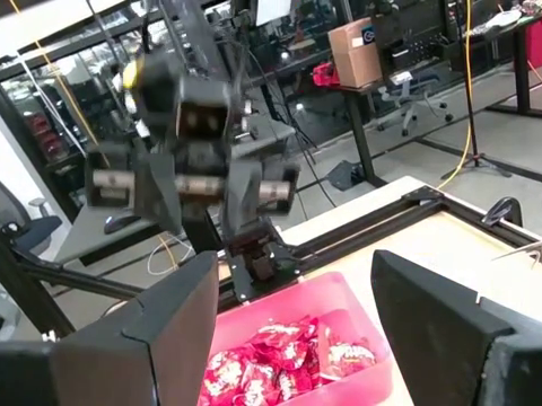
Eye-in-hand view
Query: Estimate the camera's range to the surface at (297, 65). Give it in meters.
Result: around 3.51m
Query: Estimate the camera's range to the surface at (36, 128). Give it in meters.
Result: around 3.30m
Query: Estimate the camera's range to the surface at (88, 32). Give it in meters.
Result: around 3.15m
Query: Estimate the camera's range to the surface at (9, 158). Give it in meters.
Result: around 3.13m
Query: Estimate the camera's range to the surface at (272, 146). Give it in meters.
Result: around 1.06m
